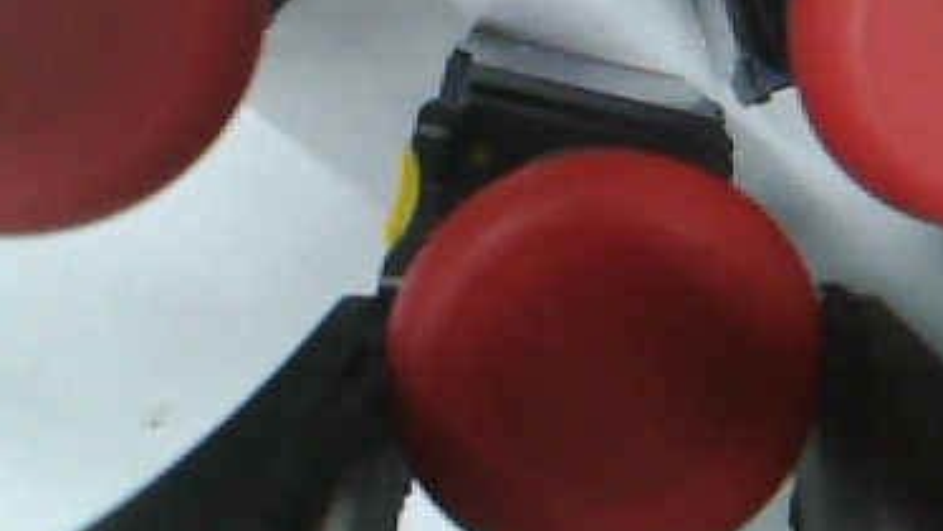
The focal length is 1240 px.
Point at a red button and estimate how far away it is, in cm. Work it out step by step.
Location: (608, 324)
Opposite edges: (393, 362), (817, 362)
Size in the image = 817 - 393 = 424 px
Real size ~ 3.9 cm
Distance from the camera = focal length * real size / size in the image = 1240 * 3.9 / 424 = 11.4 cm
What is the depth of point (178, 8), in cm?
9.3
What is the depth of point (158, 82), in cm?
9.4
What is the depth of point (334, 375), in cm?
10.5
